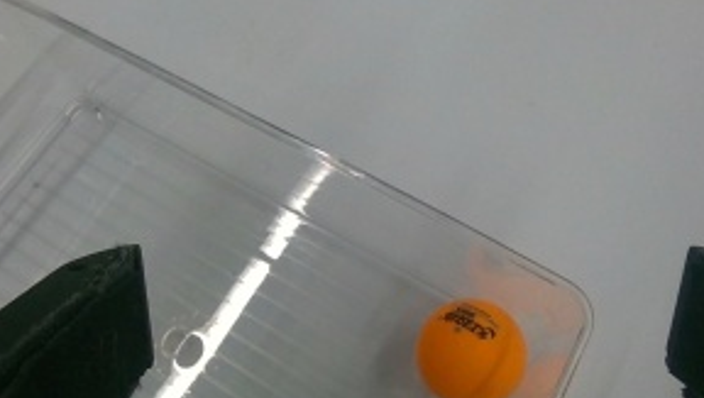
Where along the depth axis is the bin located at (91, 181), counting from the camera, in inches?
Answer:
About 10.6 inches from the camera.
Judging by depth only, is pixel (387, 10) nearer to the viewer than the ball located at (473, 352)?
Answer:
no
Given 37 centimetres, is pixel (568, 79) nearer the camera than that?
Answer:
yes
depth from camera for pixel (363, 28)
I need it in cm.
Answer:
29.5 centimetres.
